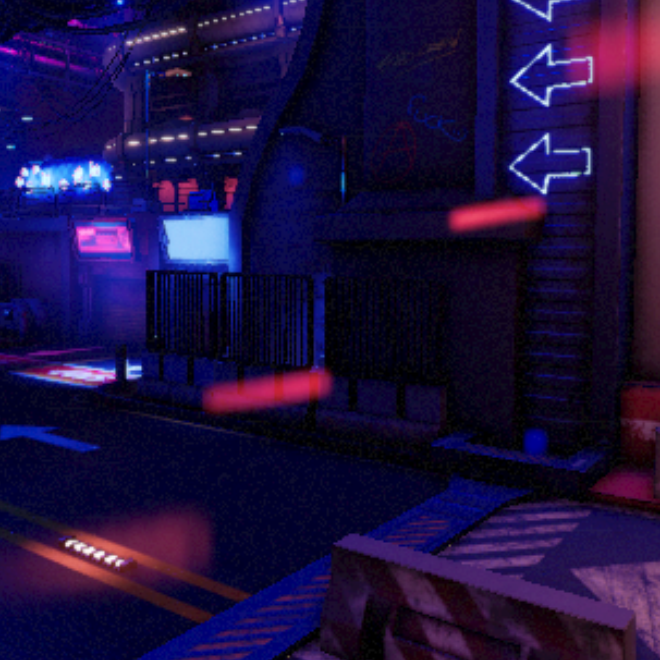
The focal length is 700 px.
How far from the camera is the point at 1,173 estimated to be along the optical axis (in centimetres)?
5371

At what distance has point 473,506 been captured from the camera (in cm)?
921

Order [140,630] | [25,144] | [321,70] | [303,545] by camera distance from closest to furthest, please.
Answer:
[140,630] → [303,545] → [321,70] → [25,144]

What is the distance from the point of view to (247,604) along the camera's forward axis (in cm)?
679

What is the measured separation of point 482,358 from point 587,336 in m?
1.78

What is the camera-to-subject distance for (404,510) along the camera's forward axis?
9.32m

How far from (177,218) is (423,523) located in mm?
17092

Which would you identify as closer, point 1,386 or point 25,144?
point 1,386

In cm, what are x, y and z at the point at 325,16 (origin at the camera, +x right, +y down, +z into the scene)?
(-4, -797, 1729)

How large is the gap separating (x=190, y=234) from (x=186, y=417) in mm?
10082

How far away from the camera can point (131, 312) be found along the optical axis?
1075 inches

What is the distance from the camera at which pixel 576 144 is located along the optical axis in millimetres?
10764

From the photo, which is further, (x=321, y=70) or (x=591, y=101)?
(x=321, y=70)

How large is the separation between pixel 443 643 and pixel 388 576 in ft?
2.17

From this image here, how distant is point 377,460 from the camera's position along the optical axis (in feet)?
38.2

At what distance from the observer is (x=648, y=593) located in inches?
271

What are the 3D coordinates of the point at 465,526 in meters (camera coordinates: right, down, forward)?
(1.69, 2.37, 8.54)

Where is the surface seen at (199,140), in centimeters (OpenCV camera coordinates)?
(-553, -834, 3066)

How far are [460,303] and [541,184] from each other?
2.43m

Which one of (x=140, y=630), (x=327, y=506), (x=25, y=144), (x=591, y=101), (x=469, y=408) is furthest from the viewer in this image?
(x=25, y=144)

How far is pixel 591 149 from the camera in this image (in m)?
10.6

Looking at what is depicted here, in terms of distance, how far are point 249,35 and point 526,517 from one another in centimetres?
2555

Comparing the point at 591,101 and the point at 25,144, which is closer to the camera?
the point at 591,101
